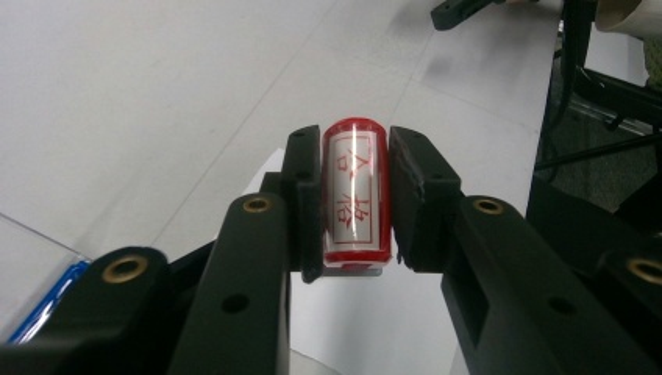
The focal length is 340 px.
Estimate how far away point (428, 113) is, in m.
0.257
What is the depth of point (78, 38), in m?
0.259
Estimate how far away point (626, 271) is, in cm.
6.2
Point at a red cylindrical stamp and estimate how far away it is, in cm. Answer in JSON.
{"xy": [355, 166], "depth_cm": 10.6}
